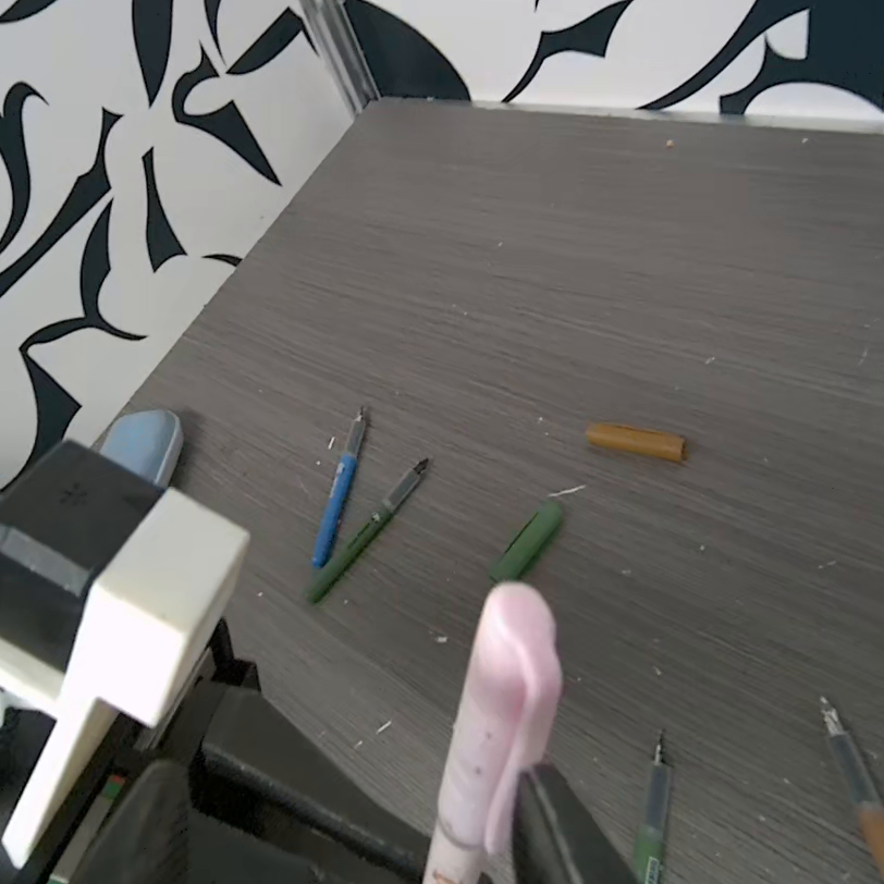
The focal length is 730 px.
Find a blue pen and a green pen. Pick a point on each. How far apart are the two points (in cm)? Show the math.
Blue pen: at (346, 466), depth ≈ 53.9 cm
Green pen: at (331, 571), depth ≈ 49.5 cm
Offset across the image ≈ 6.2 cm
Depth offset = 53.9 - 49.5 = 4.4 cm
Straight-line distance = sqrt(offset across the image^2 + depth offset^2) = sqrt(6.2^2 + 4.4^2) = 7.6 cm
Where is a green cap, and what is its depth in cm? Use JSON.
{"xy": [535, 533], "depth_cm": 44.7}
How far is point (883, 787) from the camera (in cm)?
31.9
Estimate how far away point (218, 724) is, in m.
0.191
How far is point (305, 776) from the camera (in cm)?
18.6
